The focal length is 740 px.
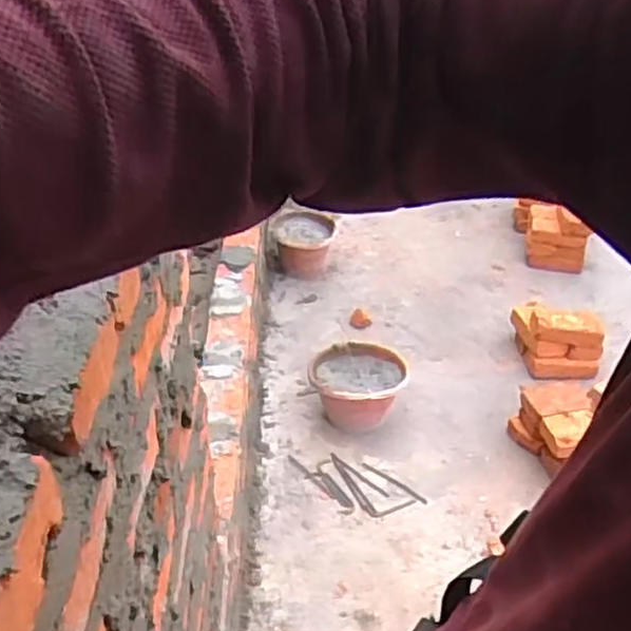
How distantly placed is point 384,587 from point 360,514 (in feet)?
0.71

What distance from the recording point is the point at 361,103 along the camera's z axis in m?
0.27

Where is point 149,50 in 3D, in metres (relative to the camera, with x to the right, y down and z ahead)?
(-0.045, -0.072, 0.213)

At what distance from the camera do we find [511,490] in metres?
1.72

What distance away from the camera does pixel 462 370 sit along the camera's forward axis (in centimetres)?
214.5

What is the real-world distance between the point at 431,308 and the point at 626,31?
2.15 meters

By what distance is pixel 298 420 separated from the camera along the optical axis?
77.66 inches

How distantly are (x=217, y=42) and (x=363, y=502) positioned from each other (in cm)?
161.0

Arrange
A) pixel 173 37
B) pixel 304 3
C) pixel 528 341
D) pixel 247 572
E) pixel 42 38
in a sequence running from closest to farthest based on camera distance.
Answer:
1. pixel 42 38
2. pixel 173 37
3. pixel 304 3
4. pixel 247 572
5. pixel 528 341

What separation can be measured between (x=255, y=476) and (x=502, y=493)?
0.60 metres

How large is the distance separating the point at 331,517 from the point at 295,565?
0.16 meters

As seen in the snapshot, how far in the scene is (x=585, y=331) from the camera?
2.08 metres

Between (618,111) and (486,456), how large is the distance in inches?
65.56

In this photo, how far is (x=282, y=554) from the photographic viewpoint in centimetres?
160.1

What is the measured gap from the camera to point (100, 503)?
0.47 m

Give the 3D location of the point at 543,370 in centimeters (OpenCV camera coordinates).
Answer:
(65.9, 16.1, 208.0)

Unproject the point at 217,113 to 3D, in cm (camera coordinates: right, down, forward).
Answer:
(-2.9, -6.0, 23.2)

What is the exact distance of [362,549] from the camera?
1.62 m

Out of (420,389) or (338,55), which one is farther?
(420,389)

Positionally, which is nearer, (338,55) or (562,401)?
(338,55)

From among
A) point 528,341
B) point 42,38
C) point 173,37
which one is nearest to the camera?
point 42,38

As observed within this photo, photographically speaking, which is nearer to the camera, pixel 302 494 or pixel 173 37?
pixel 173 37

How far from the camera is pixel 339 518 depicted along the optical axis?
1.70m
